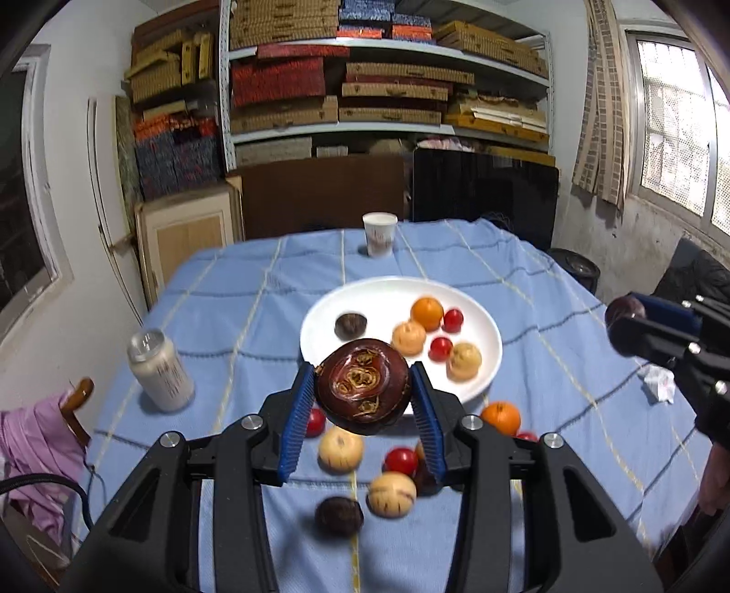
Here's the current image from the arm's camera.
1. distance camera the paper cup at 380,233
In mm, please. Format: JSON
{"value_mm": 564}
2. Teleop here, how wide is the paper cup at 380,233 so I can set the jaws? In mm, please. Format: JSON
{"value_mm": 62}
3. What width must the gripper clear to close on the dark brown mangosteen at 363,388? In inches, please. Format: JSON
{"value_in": 1.5}
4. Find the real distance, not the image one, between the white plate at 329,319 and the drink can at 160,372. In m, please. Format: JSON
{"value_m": 0.233}
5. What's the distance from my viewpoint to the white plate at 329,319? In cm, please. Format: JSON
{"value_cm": 38.8}
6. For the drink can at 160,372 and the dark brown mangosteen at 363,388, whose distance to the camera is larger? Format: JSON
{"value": "drink can"}
